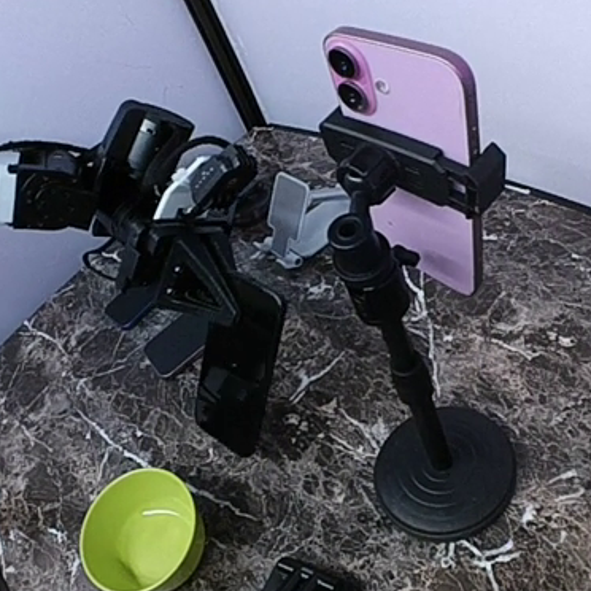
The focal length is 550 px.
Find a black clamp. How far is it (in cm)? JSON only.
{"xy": [432, 177], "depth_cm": 21.3}
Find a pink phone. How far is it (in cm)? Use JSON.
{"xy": [407, 86], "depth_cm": 19.2}
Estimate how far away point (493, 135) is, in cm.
58.2
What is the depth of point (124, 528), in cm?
45.5
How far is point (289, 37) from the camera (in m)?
0.703
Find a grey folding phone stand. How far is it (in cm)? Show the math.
Pixel: (301, 212)
Edges: (291, 268), (312, 190)
Apparent span = sqrt((312 - 291)^2 + (268 - 190)^2) = 81 px
Actual span: about 9.2 cm
Depth = focal length * actual span / apparent span = 550 * 9.2 / 81 = 62.5 cm
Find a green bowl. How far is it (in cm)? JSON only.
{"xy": [142, 531], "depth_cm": 45.6}
